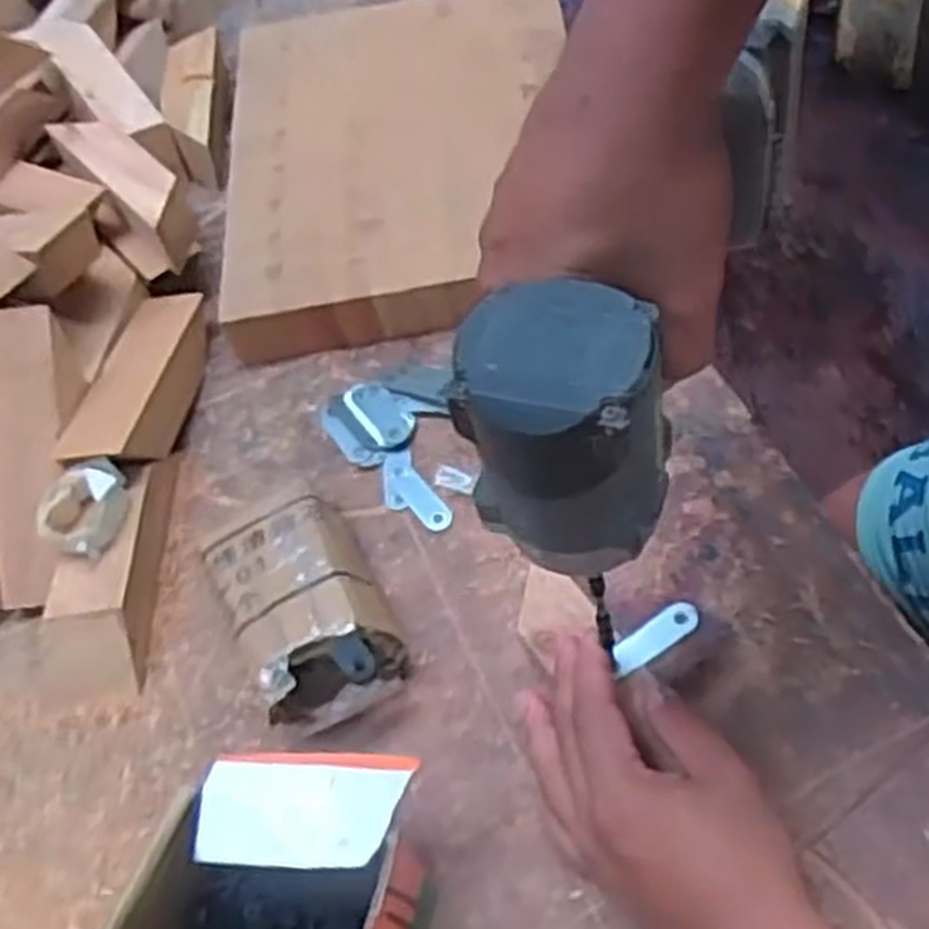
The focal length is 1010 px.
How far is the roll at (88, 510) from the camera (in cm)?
54.4
